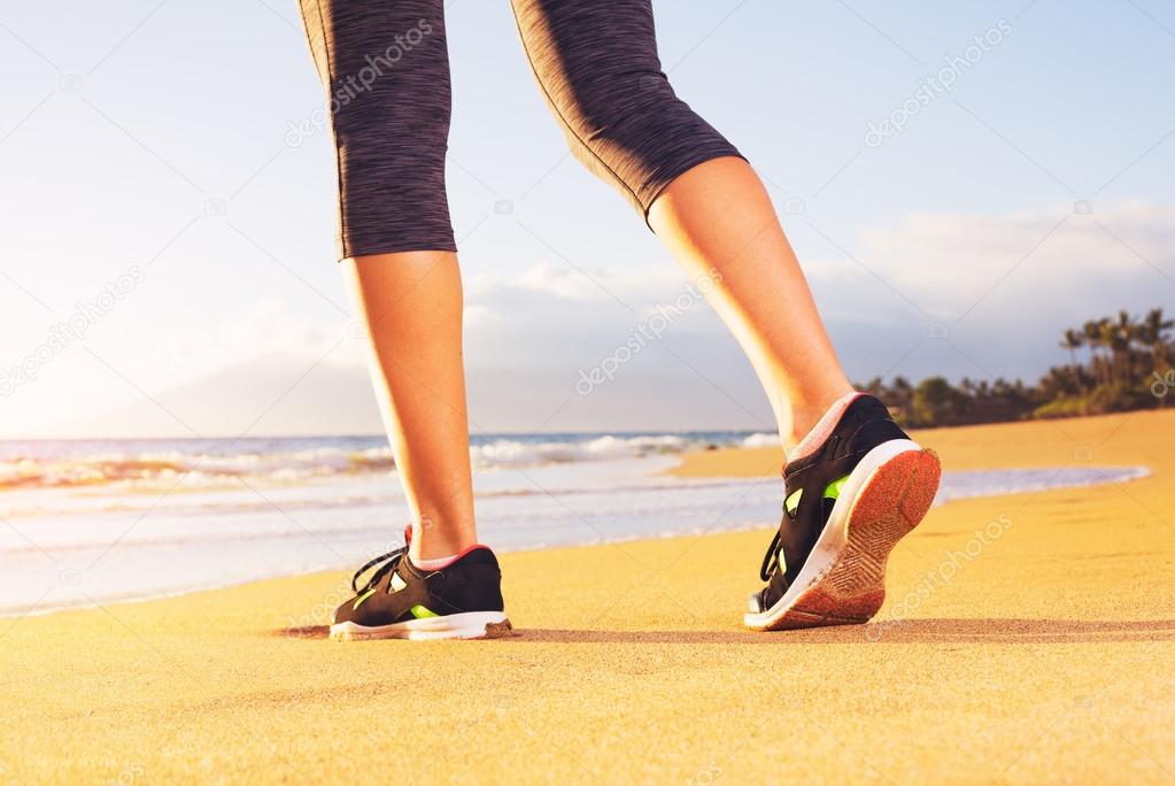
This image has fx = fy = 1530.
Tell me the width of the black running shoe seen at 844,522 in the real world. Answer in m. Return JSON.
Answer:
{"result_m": 0.10}
